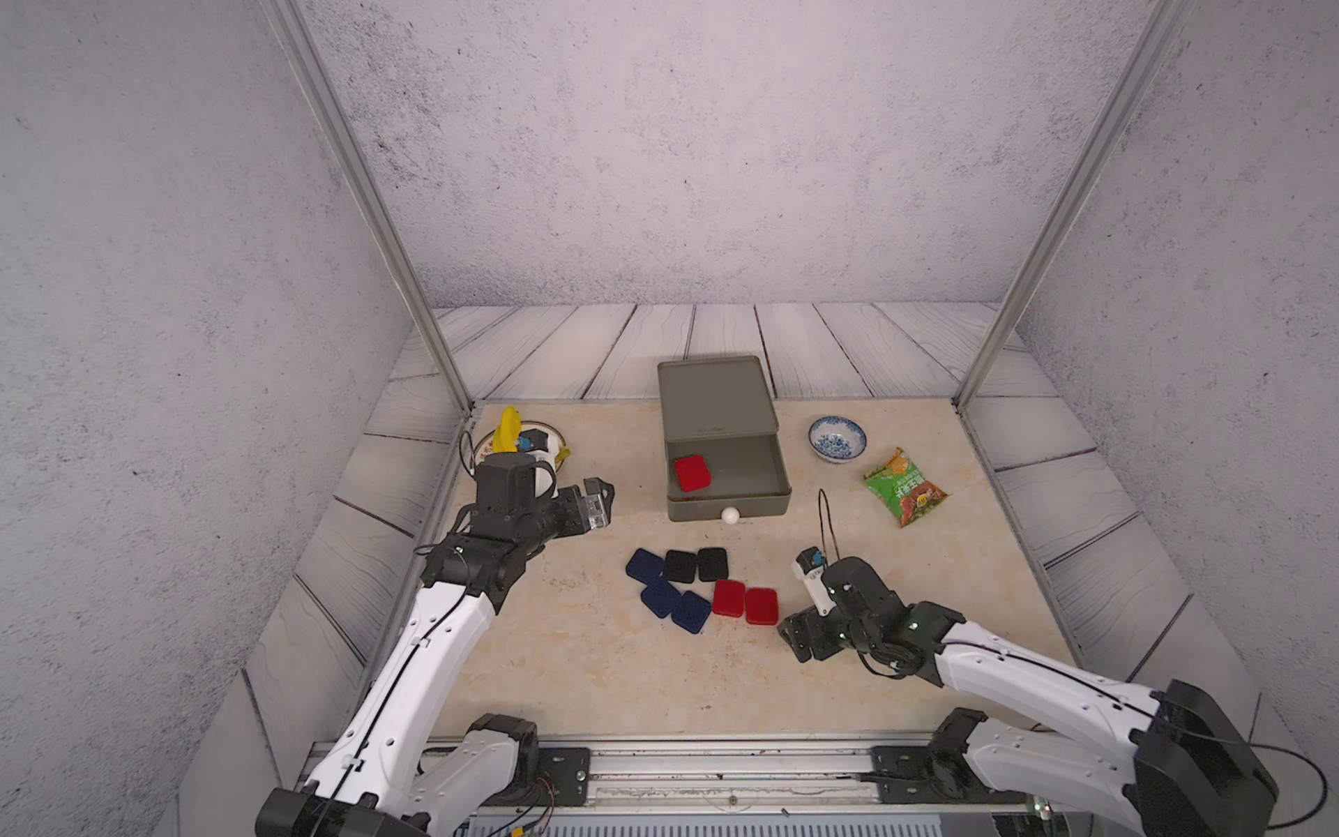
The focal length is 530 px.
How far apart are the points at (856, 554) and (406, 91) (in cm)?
106.6
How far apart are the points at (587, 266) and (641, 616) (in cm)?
65.8
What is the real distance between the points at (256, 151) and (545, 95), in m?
0.391
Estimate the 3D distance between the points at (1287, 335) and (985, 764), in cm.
59.2
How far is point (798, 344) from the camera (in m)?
1.158
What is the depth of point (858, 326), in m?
1.124
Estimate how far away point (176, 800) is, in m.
0.568
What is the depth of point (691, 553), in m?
0.970
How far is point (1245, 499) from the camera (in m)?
0.640
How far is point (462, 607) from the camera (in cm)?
48.8
